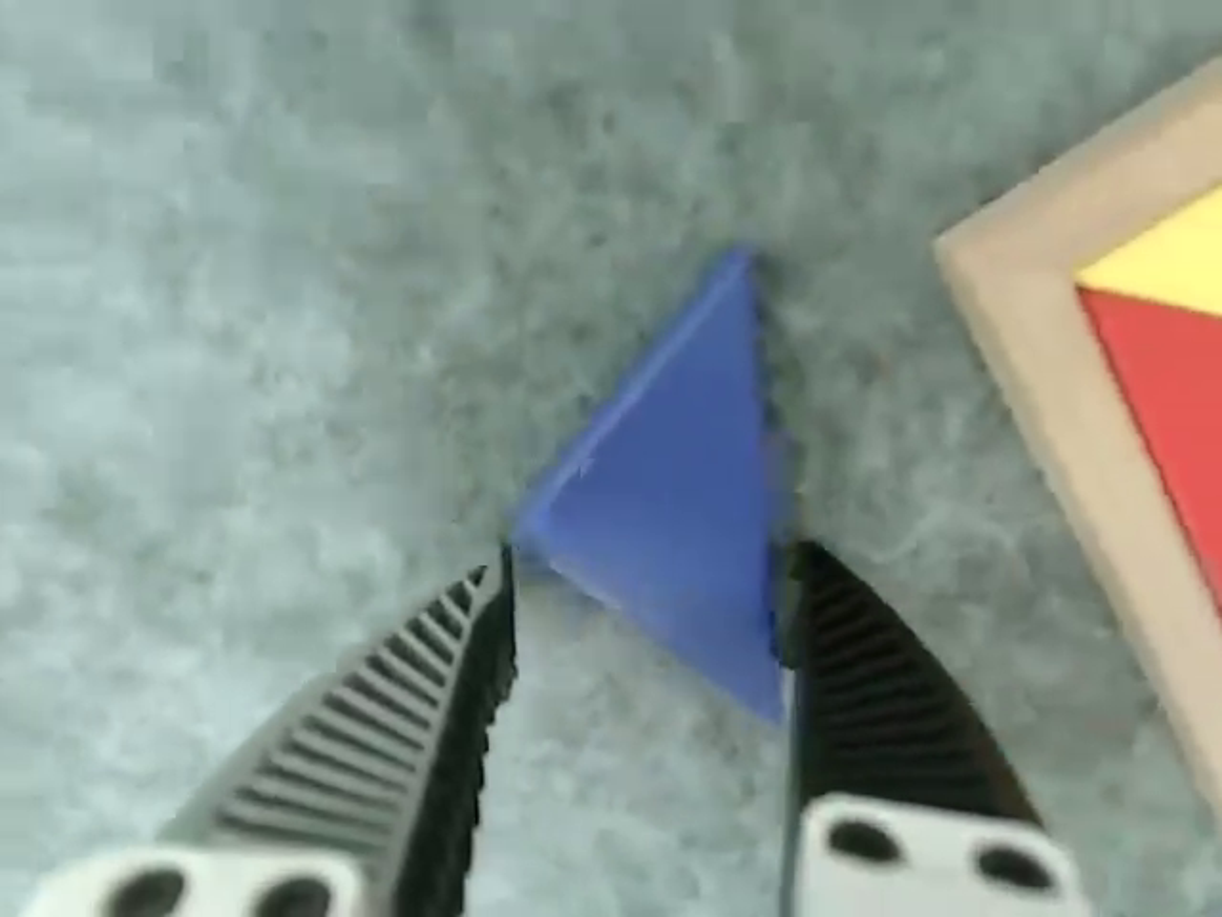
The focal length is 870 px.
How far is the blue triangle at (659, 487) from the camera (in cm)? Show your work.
Physical size ≈ 3.0 cm
Edge pixels: (534, 491), (774, 484)
Size in the image = sqrt((774 - 534)^2 + (491 - 484)^2) = 240 px
Distance = focal length * physical size / size in the image = 870 * 3.0 / 240 = 10.9 cm
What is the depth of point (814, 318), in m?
0.106
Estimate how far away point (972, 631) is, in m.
0.126
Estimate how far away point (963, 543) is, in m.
0.119
